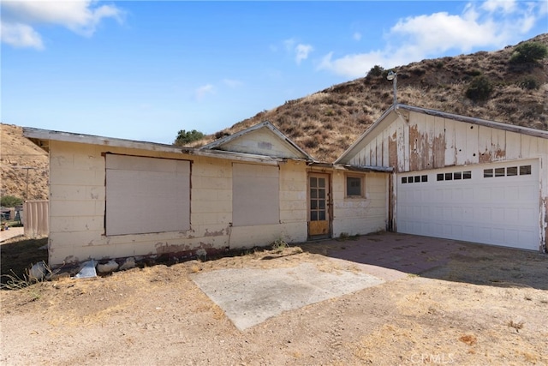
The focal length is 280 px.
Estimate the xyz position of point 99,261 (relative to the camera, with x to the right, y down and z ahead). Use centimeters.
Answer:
(-354, 160, 575)

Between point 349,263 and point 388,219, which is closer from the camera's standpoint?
point 349,263

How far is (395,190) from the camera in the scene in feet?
37.5

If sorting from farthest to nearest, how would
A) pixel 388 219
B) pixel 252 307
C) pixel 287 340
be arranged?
pixel 388 219 > pixel 252 307 > pixel 287 340

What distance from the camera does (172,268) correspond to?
19.7 feet

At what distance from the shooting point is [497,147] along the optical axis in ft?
27.5

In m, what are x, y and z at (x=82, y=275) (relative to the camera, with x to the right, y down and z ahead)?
(-3.52, 1.70, 5.21)

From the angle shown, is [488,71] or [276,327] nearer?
[276,327]

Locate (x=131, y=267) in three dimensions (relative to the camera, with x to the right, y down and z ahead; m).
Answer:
(-2.97, 1.77, 5.90)

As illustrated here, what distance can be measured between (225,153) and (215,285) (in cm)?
332

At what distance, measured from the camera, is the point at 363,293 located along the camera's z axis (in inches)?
184

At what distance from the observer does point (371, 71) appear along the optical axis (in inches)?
1444

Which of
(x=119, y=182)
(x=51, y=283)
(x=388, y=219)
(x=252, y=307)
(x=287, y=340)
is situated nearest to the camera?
(x=287, y=340)

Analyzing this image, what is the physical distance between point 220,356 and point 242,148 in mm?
8708

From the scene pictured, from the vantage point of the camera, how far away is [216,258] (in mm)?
7031

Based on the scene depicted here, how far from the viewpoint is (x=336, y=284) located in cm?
515

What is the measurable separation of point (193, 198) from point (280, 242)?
118 inches

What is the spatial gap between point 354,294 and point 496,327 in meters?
1.84

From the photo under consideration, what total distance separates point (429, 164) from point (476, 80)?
25.3 metres

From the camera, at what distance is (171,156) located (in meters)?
6.75

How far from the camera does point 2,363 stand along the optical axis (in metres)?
2.75

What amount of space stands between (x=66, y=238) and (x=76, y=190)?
0.94 m

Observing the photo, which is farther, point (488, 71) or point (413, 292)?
point (488, 71)
